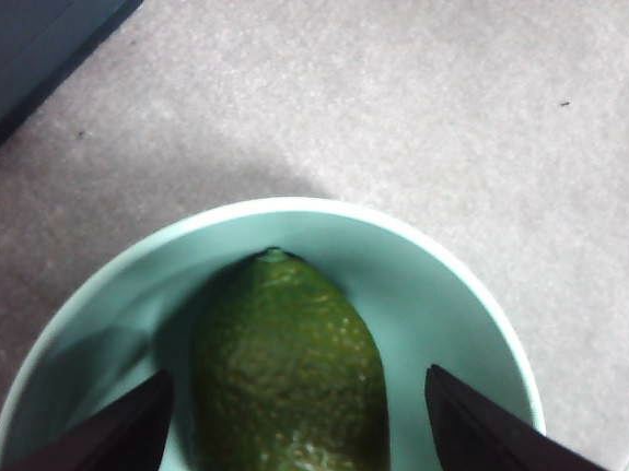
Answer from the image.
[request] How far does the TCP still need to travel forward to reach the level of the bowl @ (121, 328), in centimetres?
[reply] Around 0.5 centimetres
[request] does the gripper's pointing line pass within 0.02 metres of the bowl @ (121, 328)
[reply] No
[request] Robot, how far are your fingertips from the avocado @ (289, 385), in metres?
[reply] Around 0.017 metres
